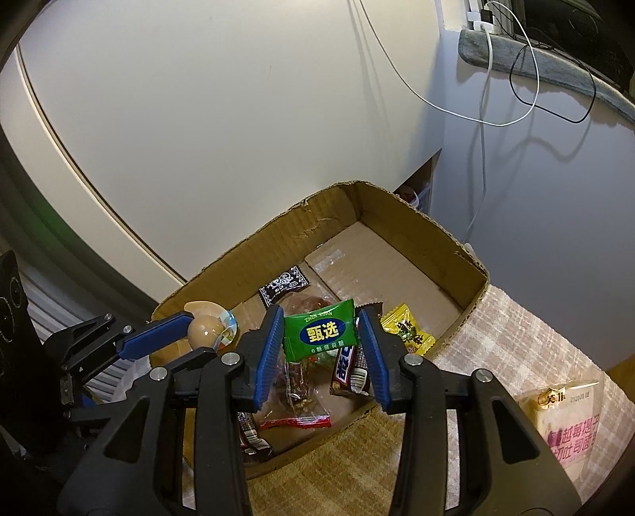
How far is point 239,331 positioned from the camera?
0.224 meters

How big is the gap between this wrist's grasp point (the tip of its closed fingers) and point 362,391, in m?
0.068

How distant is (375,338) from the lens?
0.298 feet

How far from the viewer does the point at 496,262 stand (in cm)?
61.5

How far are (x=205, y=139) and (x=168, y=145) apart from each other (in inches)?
1.48

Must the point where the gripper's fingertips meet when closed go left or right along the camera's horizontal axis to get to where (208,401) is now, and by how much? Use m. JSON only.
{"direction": "left", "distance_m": 0.033}

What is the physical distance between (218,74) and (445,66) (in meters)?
0.479

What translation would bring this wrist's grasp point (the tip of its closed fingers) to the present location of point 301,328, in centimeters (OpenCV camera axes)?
(-1.0, 0.3, -0.9)

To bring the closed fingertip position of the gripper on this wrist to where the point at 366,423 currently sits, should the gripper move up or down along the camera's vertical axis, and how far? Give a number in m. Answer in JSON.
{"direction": "down", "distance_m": 0.100}

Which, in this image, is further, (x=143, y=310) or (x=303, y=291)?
(x=143, y=310)

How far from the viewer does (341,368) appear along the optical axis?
16.5 cm

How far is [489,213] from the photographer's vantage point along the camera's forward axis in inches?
21.42

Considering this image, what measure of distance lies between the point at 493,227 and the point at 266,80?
2.158 ft

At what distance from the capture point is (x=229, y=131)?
0.697 ft

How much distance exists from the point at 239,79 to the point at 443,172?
595mm

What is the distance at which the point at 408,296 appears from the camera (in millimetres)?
208

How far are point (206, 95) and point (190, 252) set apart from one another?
0.169 m

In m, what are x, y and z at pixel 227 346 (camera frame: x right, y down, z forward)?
(-0.089, 0.093, 0.213)

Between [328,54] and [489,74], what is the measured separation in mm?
358

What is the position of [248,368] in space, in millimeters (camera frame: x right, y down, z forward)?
(-24, 40, 73)

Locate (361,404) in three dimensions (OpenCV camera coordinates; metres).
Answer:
(0.033, 0.121, 0.163)

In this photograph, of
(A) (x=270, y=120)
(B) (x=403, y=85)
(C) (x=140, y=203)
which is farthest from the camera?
(B) (x=403, y=85)

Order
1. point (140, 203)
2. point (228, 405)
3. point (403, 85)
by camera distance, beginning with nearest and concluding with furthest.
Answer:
point (228, 405), point (140, 203), point (403, 85)

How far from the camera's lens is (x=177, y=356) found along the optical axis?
0.201 metres

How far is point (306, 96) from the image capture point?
244 mm

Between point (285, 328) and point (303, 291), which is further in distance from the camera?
point (303, 291)
